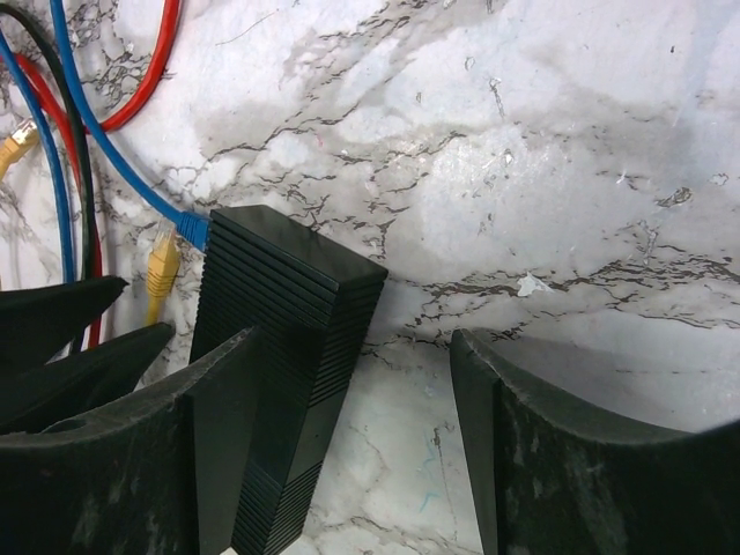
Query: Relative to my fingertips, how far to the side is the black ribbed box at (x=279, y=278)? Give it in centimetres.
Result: Left 2.6 centimetres.
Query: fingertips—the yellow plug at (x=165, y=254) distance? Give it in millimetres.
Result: 130 millimetres.
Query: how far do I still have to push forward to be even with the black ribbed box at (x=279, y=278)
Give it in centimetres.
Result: 2.0 centimetres.
